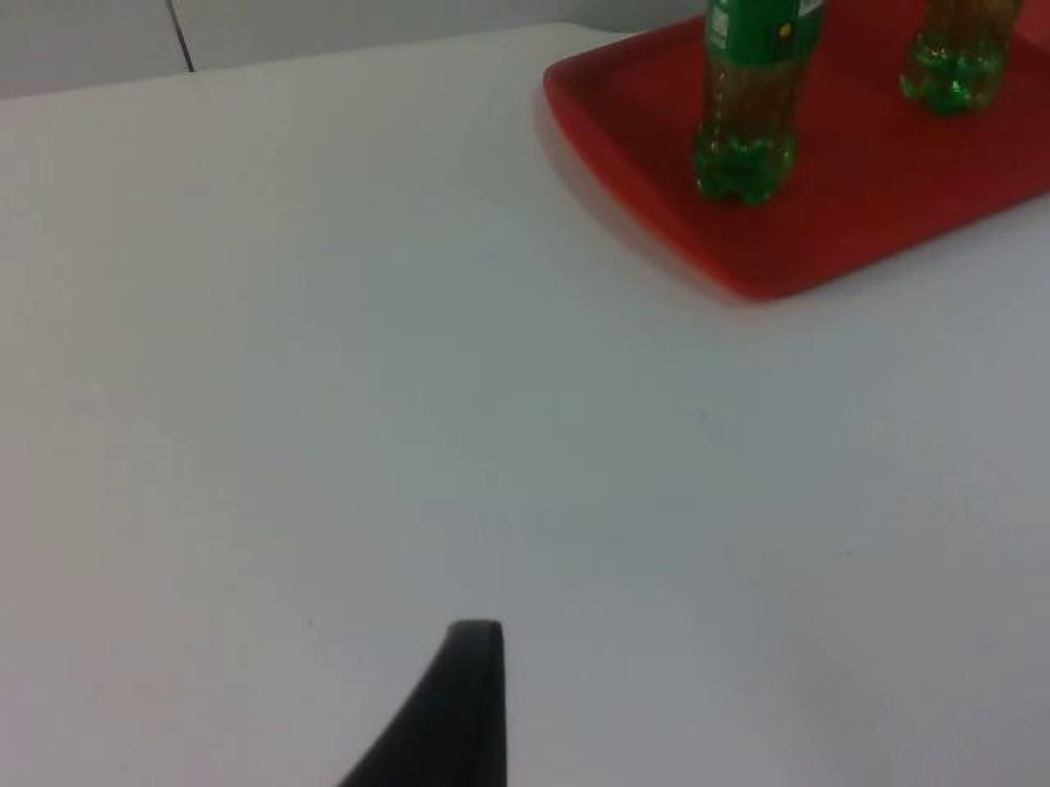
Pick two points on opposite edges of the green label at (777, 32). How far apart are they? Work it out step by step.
Actual span ≈ 5.7 cm
Edges: (707, 32), (819, 32)
Apparent span = 819 − 707 = 112 px
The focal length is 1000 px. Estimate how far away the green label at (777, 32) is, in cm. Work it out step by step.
Depth = focal length × actual span ÷ apparent span = 1000 × 5.7 ÷ 112 = 50.9 cm
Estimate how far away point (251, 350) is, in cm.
55.0
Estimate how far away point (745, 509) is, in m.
0.474
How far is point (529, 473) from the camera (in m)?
0.492
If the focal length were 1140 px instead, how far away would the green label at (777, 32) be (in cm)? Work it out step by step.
Depth = focal length × actual span ÷ apparent span = 1140 × 5.7 ÷ 112 = 58.0 cm
